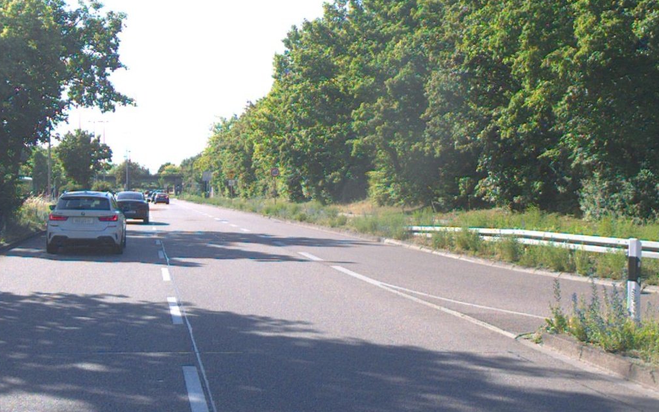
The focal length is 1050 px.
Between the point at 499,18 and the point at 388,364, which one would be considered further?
the point at 499,18

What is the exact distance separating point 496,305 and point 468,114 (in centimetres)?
2439

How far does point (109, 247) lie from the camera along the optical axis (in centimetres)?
2422

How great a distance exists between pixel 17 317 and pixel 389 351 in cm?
473

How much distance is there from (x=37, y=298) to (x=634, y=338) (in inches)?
327

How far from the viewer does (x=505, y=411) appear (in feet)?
24.8

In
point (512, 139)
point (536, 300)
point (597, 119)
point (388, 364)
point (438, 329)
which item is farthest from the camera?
point (512, 139)

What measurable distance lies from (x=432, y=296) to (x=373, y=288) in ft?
4.51

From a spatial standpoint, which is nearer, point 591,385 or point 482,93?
point 591,385

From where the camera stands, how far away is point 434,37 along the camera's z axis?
39.2m

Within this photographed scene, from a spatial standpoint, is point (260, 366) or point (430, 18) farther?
point (430, 18)

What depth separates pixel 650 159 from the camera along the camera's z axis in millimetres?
30825

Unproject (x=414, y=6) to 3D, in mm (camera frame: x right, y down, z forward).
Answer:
(3969, -8956, 49515)

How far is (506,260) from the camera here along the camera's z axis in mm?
24924

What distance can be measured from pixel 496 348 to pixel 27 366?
4620mm

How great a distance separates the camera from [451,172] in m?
45.3

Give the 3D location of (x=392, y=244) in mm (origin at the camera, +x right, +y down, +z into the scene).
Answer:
(1861, 1101, 31583)

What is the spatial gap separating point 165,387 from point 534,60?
23592 mm

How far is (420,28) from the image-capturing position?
4540 cm

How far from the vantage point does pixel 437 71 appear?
4551 cm

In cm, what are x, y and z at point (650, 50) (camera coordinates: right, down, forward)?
(847, -393, 2839)

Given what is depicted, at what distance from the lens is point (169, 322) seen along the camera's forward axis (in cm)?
1211

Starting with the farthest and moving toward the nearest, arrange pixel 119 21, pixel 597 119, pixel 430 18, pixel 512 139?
1. pixel 430 18
2. pixel 119 21
3. pixel 512 139
4. pixel 597 119
